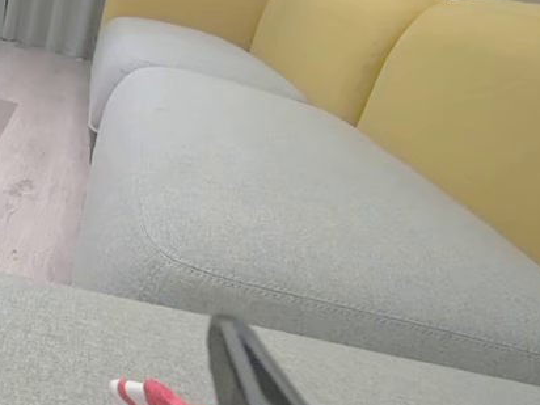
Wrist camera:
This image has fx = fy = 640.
### How far apart, point to point, are the spot at pixel (294, 209) and the spot at pixel (426, 309)? Use mm.
Just about 167 mm.

### From this vantage point, how far off is the spot at pixel (252, 144)? Use mm.
Approximately 943 mm.

### i need the depth for the spot at pixel (410, 151)
Use mm.
About 1447 mm.

### Could you estimate how far the spot at pixel (294, 209) is from the camera? Use mm.
Roughly 721 mm.

### In this picture, how far from the camera is the spot at pixel (127, 277)? Use mm.
584 mm or so.

